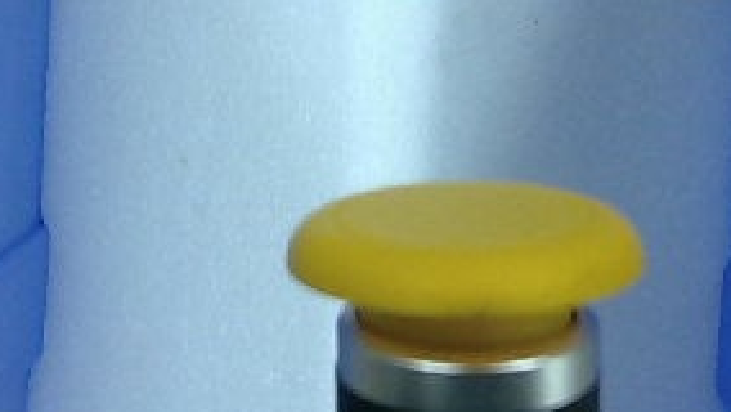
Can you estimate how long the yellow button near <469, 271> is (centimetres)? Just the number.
4.3

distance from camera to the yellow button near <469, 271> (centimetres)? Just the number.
13.9

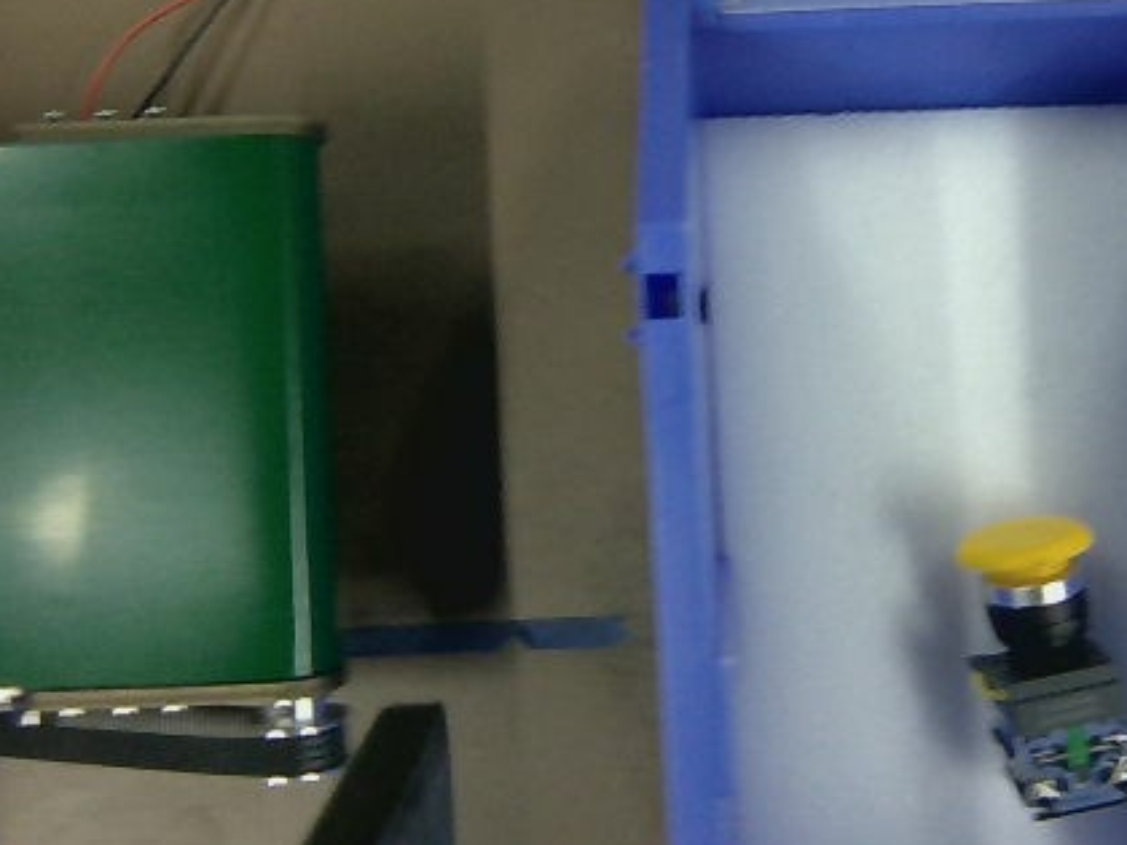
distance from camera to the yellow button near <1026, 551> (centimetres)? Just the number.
35.5

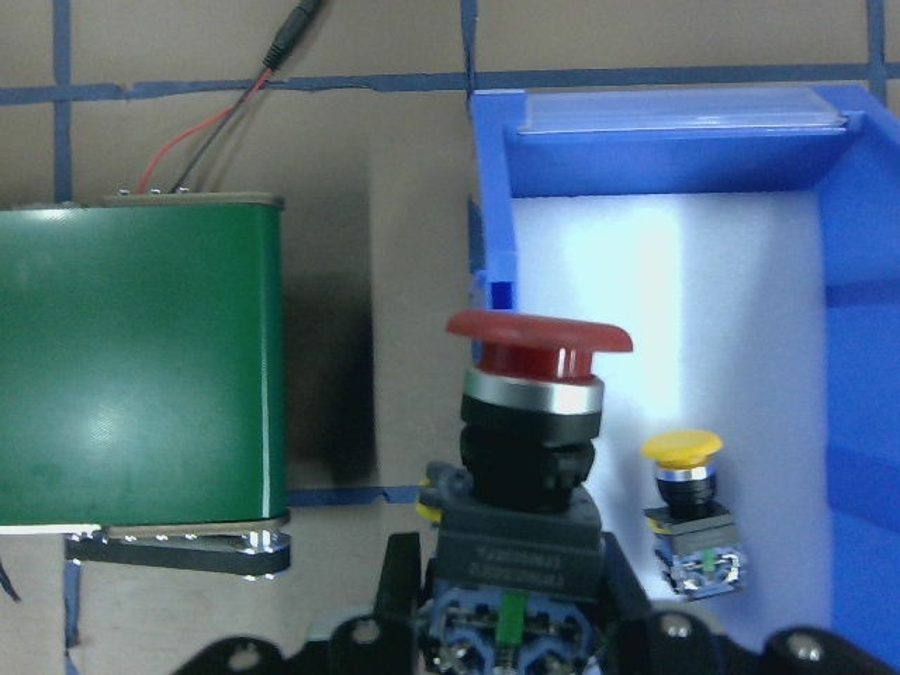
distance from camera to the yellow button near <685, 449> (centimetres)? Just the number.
32.1

